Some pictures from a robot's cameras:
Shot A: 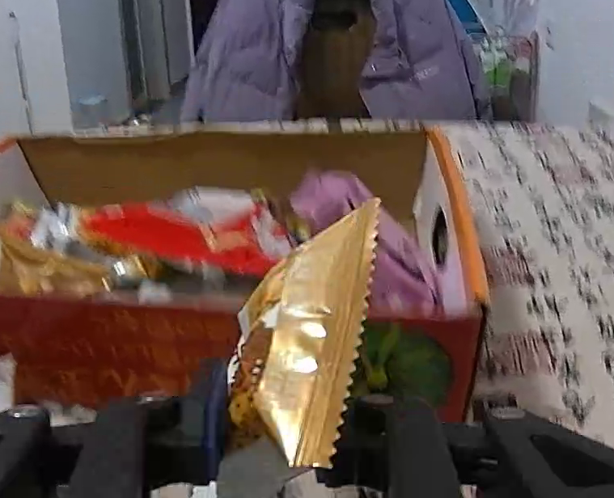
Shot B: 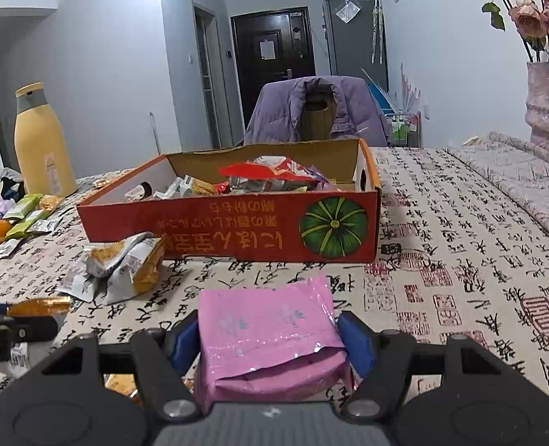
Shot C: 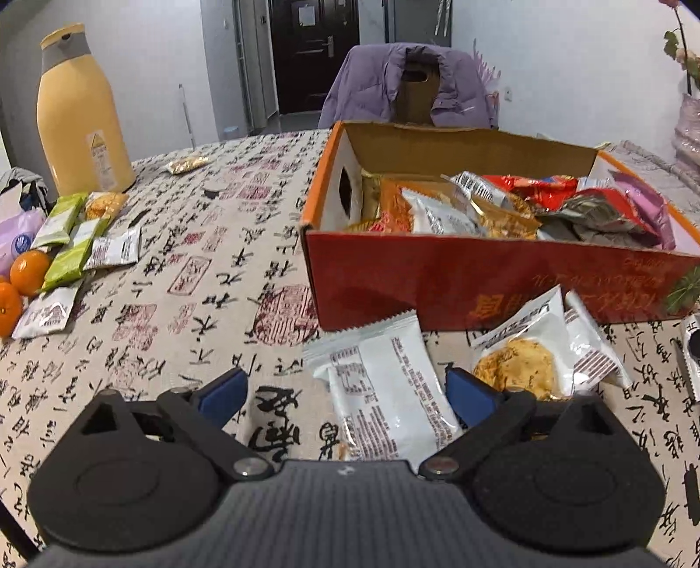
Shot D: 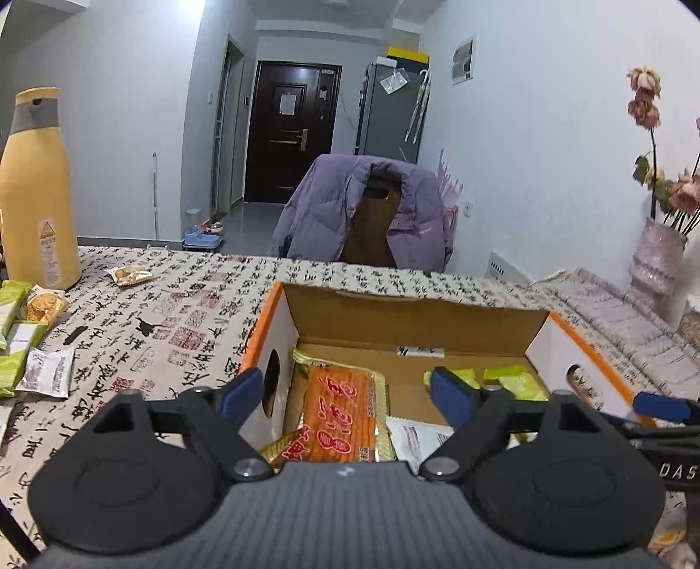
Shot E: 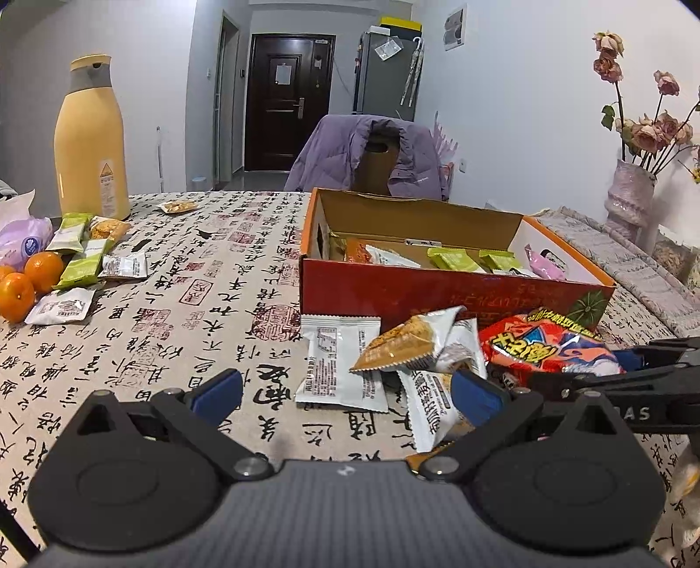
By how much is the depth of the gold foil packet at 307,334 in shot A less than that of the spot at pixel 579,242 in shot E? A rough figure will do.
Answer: 49 centimeters
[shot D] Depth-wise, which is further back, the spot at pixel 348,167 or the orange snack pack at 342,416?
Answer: the spot at pixel 348,167
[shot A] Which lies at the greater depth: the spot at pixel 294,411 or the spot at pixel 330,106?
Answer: the spot at pixel 330,106
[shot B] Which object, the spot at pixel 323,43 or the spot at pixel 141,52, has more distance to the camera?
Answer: the spot at pixel 323,43
